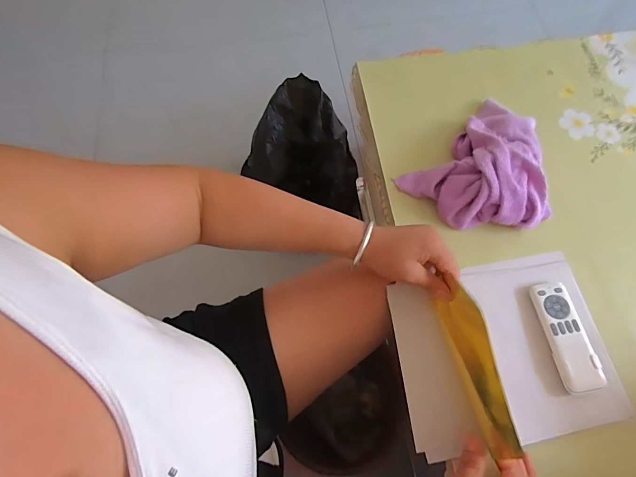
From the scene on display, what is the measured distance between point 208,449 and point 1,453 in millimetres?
132

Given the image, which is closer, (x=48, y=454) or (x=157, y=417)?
(x=48, y=454)

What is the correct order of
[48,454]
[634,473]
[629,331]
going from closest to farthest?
1. [48,454]
2. [634,473]
3. [629,331]

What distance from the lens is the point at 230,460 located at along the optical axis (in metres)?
0.30

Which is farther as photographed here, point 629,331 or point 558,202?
point 558,202

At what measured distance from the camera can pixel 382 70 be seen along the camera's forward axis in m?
0.63

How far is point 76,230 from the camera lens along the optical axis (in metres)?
0.27

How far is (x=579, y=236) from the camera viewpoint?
485 millimetres

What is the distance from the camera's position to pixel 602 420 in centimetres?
39.5

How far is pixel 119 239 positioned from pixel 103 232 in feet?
0.04

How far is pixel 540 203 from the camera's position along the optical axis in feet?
1.52

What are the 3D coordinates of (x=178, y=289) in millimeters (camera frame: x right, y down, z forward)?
(-339, 126, 940)

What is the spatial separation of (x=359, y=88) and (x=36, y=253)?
0.54 meters

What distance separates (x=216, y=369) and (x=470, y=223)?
362 mm

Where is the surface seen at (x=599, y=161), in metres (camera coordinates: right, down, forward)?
(0.427, -0.117, 0.529)

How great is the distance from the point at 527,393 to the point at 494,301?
0.11m

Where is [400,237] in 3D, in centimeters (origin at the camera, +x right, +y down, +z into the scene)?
(9.4, -0.1, 41.0)

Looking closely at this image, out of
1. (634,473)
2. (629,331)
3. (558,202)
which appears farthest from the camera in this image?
(558,202)

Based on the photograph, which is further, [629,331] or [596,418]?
[629,331]

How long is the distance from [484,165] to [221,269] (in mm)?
702

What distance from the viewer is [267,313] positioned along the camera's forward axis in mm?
504

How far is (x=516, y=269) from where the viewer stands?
0.47 m

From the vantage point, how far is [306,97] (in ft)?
3.21
